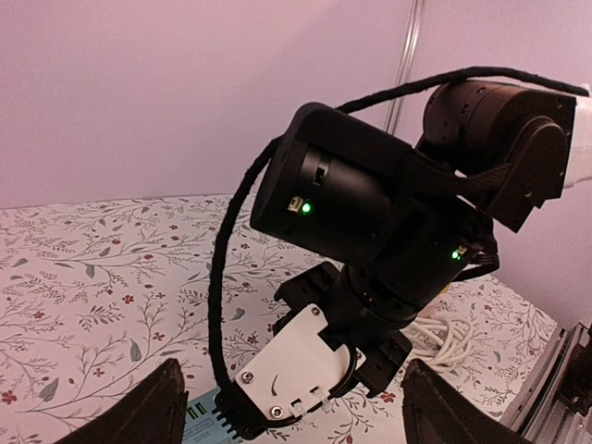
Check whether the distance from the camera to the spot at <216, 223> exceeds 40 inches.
No.
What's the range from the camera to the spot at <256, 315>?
I'd say 16.0 inches.
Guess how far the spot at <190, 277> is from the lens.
17.6 inches or so.
